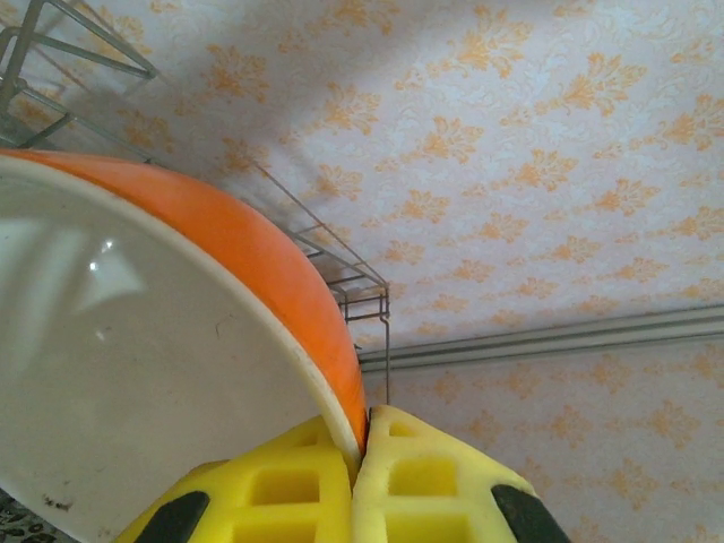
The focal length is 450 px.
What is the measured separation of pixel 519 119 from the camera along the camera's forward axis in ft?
1.208

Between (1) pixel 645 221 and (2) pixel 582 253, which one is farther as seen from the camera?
(2) pixel 582 253

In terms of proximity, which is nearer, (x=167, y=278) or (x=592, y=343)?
(x=167, y=278)

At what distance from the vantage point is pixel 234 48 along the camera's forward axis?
0.340 m

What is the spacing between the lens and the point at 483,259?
55.1 cm

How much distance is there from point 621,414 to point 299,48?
0.603 m

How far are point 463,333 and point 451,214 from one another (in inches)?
12.24

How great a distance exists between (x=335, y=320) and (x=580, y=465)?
25.29 inches

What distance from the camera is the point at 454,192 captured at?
453 mm

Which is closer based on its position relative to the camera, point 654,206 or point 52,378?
point 52,378

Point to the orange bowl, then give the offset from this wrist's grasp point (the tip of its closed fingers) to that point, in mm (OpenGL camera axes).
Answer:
(249, 255), offset (-19, 38, 18)

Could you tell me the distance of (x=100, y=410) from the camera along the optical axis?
13.1 cm

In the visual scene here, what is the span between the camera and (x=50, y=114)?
1.355 ft

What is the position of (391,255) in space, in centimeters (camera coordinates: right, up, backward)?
(4.5, 2.2, -56.3)

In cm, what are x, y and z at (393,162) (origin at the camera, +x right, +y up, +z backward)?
(3.5, 10.5, -42.6)

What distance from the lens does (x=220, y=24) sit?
0.324m

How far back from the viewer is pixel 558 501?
23.38 inches

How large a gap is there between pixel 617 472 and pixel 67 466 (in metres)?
0.647
